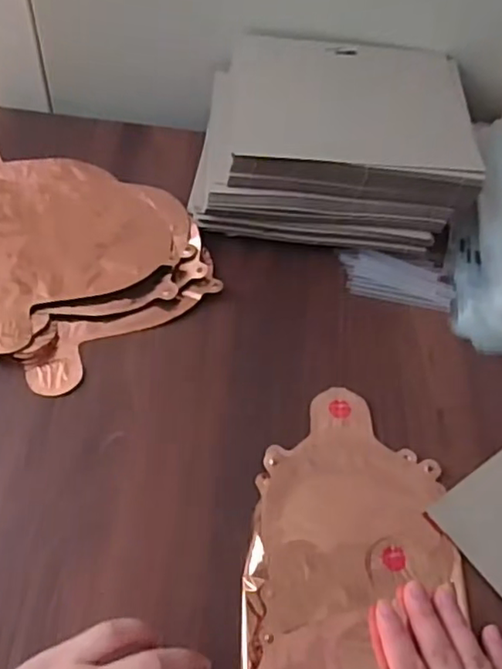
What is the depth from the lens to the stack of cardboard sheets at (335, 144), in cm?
51.3
